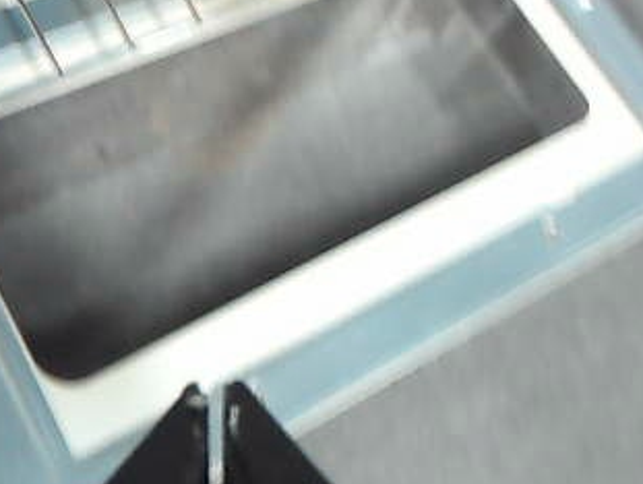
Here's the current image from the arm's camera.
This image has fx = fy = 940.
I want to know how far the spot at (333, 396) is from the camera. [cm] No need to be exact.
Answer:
28 cm.
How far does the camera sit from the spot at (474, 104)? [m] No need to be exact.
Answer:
0.39 m.
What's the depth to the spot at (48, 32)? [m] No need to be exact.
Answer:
0.31 m.
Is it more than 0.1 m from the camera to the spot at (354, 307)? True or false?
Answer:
True.
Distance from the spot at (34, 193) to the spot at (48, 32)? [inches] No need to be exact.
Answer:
2 in.
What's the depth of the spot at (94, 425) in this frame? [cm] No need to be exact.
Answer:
26 cm.
